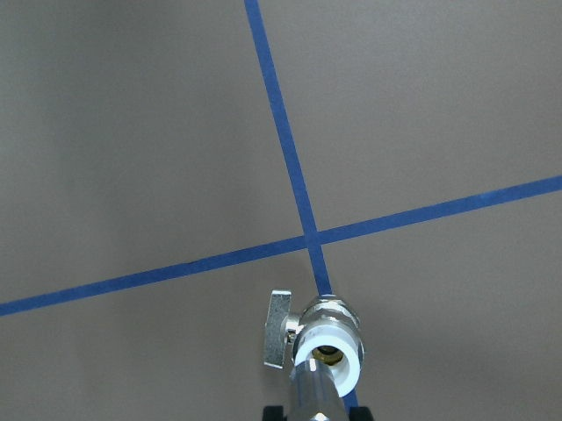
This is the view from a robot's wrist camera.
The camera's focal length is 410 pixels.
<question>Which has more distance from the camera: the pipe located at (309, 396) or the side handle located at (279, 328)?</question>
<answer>The side handle.</answer>
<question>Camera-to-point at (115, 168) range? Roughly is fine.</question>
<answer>322mm.</answer>
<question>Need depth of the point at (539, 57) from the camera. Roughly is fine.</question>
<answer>280mm.</answer>
